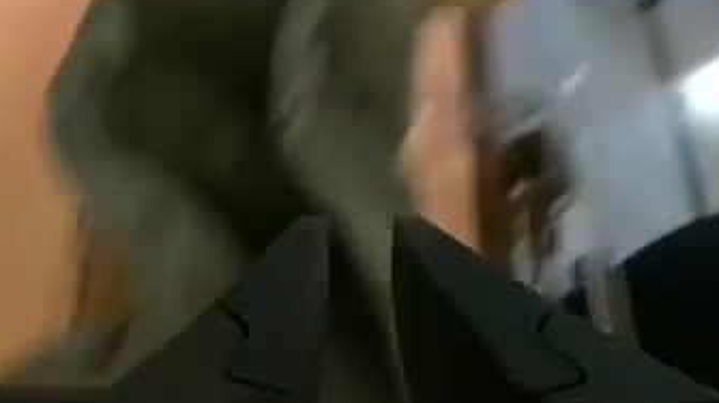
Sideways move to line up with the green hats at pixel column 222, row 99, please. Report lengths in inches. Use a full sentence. The TCP must translate sideways to align with the green hats at pixel column 222, row 99, by 1.0 in left.
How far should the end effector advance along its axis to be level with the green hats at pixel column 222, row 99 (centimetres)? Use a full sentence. In the pointing direction, the distance still to close between the jaws and the green hats at pixel column 222, row 99 is 10.7 cm.
